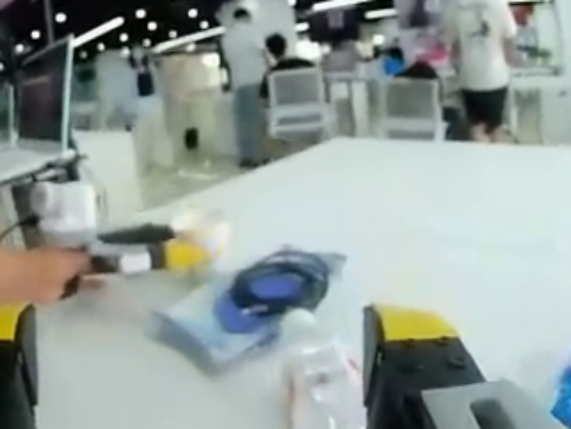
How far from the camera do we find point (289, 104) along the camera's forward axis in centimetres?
306.6

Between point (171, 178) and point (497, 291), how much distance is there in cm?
385.4

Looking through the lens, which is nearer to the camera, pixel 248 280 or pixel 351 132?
pixel 248 280

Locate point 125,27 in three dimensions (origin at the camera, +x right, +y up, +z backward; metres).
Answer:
(-2.108, 2.515, -4.314)

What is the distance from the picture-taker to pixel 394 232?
55.5 centimetres

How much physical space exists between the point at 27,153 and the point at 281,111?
2.586 metres

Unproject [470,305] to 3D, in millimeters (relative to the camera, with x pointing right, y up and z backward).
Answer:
(201, -103, -364)

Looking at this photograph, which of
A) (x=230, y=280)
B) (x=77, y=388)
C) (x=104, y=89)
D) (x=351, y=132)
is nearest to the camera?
(x=77, y=388)

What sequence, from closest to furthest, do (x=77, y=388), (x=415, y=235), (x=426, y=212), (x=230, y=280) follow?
(x=77, y=388) < (x=230, y=280) < (x=415, y=235) < (x=426, y=212)

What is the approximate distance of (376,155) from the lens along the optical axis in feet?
3.276

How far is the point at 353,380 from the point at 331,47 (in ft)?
12.118

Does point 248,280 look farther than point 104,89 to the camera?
No

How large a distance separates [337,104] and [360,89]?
316 mm

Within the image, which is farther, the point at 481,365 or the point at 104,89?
the point at 104,89

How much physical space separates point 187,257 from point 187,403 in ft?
0.557

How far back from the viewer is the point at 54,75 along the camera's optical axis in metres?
0.649

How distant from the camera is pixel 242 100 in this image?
12.200ft

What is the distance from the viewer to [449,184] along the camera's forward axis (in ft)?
2.349

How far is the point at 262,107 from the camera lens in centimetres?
369.4

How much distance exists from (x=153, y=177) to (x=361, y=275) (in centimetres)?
391.5

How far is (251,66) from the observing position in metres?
3.563

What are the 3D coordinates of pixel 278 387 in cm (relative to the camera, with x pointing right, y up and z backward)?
(0.1, -14.5, -29.6)

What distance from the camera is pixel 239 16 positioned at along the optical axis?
3.449 m
